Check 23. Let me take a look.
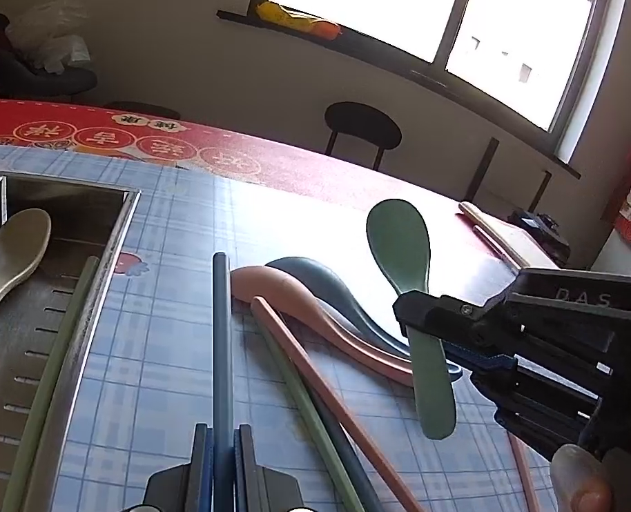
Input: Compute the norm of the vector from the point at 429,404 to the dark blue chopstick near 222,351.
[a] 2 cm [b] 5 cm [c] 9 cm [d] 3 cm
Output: c
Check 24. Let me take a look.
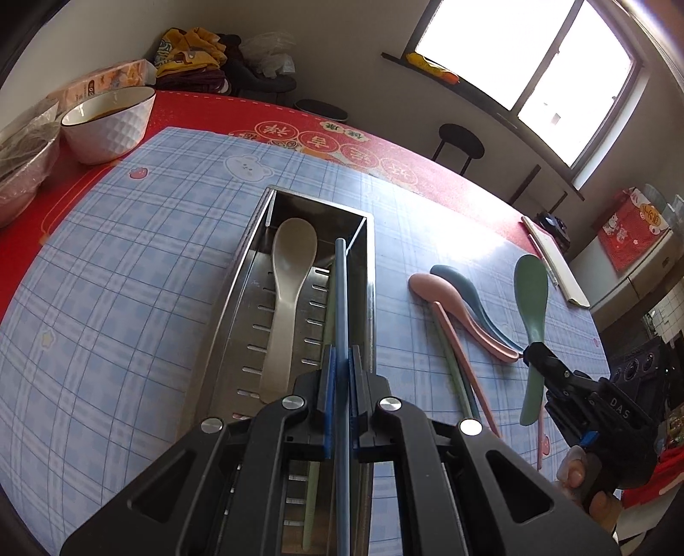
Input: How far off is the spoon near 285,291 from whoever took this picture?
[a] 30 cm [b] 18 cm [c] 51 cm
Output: b
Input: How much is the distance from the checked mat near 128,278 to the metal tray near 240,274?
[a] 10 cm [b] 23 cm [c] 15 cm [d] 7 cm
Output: a
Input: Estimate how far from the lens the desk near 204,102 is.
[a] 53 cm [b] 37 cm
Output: b
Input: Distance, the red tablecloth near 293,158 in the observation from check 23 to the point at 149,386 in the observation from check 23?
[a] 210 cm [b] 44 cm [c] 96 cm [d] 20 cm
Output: b
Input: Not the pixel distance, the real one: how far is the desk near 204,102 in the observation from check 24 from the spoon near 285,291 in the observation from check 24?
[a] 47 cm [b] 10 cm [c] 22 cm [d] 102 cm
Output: a
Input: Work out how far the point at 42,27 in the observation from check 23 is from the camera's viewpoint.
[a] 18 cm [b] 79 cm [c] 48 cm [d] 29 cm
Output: b
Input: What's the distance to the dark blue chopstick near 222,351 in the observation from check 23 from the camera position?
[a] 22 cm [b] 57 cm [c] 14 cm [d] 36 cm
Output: c
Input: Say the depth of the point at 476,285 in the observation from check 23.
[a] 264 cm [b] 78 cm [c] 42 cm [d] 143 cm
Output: c
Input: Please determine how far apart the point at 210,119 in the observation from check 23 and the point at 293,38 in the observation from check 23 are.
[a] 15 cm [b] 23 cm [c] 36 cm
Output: c
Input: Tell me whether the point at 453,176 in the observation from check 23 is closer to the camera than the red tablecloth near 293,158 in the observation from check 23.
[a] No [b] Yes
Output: a
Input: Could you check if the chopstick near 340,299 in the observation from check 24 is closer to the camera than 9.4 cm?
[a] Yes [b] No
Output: b
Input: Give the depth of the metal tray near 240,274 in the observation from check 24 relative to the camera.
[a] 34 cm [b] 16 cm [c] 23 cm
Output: b
